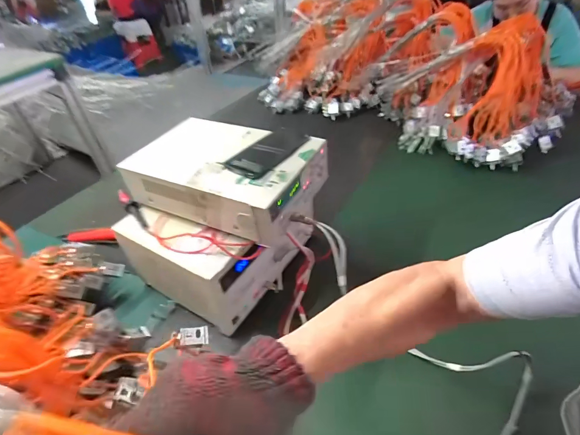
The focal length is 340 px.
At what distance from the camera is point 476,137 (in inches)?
39.16

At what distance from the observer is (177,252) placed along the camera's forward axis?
571 mm

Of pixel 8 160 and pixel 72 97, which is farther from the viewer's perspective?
pixel 8 160

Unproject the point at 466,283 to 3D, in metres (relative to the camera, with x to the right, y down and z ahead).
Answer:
(0.169, 0.063, 0.325)

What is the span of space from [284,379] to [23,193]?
4.050 ft

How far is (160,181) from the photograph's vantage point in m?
0.571

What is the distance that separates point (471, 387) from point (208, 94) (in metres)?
1.582

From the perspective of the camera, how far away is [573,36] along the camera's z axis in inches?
55.65

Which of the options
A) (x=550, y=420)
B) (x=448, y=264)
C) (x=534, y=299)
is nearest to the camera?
(x=534, y=299)

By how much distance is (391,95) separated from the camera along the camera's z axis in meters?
1.206

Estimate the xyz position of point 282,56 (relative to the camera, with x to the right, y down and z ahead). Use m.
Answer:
(-0.031, -0.673, 1.425)

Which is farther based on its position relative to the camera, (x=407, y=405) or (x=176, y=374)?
(x=407, y=405)

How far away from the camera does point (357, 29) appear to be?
118.7 centimetres

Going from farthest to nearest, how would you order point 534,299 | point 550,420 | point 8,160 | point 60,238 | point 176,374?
point 8,160 → point 60,238 → point 550,420 → point 534,299 → point 176,374

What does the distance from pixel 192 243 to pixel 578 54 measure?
5.905 ft

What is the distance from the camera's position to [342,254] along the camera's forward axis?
1.813 ft

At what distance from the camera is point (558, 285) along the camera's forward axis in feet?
0.844

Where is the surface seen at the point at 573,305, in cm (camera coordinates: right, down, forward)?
(21.6, 6.7, 25.9)

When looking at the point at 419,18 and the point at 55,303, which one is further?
the point at 419,18

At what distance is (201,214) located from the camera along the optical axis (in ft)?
1.890

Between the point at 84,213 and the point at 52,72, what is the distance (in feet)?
1.154

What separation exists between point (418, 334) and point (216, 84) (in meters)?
1.597

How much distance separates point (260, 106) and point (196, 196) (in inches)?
34.20
